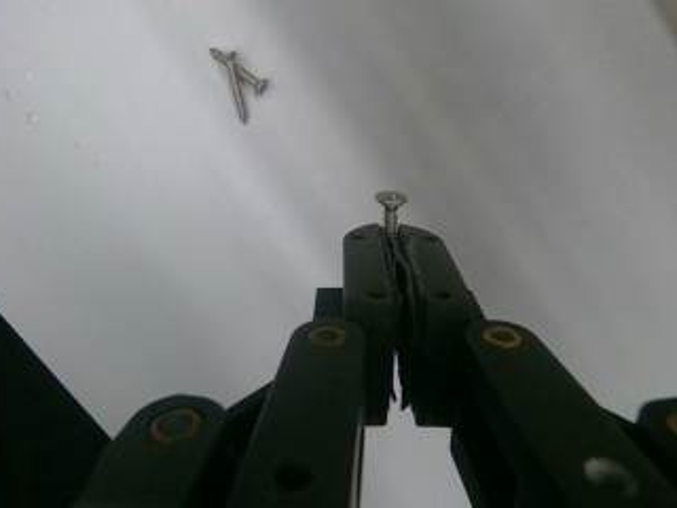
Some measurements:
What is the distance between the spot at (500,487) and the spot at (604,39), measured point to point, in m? 0.174 m
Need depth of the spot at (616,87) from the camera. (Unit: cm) 17.0 cm
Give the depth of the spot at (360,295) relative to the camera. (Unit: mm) 81 mm
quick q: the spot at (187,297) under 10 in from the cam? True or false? true
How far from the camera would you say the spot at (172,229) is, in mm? 175 mm
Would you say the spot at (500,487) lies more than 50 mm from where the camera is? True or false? true
